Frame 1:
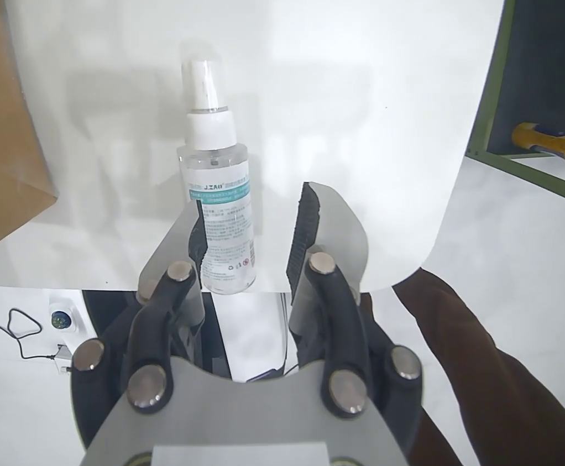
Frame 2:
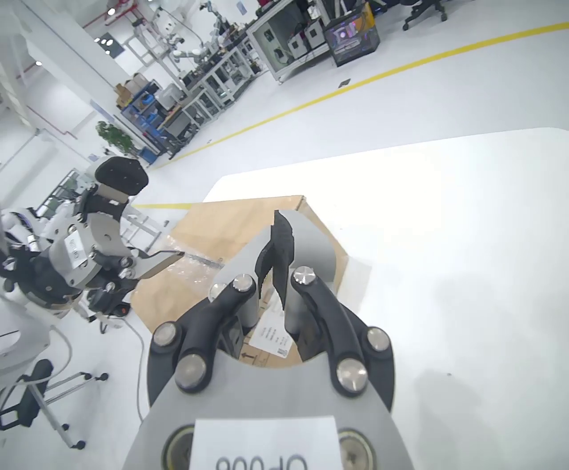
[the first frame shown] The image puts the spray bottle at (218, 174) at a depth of 6 inches.
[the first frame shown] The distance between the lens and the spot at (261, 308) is 24 inches.
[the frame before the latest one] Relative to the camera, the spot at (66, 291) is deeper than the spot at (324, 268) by 18 inches.
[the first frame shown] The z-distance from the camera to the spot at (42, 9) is 5 inches.
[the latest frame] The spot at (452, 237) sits 11 inches from the camera.
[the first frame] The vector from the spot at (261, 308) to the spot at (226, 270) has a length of 19 inches.
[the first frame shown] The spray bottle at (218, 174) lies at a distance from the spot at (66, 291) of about 25 inches.
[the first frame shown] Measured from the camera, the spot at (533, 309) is 47 inches away.
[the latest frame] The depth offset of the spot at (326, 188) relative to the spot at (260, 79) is -155 inches.
